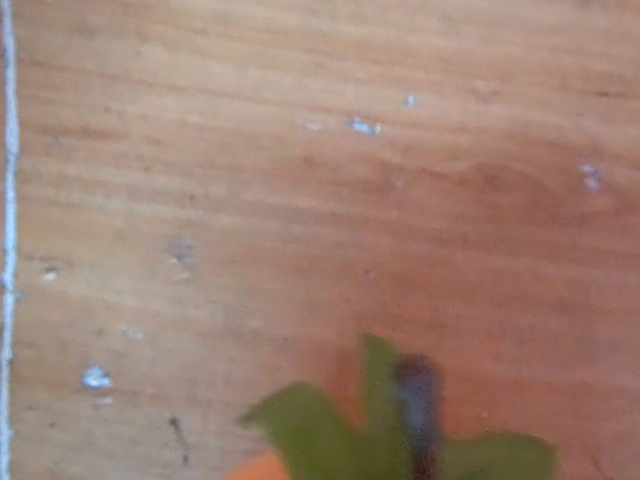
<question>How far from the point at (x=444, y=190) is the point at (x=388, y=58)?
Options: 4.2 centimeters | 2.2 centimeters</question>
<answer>2.2 centimeters</answer>
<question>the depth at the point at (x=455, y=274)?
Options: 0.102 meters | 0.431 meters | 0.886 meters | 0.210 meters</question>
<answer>0.102 meters</answer>
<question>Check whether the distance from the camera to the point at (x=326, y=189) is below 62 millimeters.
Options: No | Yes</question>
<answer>No</answer>
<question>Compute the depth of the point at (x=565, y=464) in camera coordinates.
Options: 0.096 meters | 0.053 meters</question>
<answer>0.096 meters</answer>
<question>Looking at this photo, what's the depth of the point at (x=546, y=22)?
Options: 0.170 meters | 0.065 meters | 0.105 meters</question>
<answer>0.105 meters</answer>
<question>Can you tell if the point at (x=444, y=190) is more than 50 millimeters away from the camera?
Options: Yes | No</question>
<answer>Yes</answer>
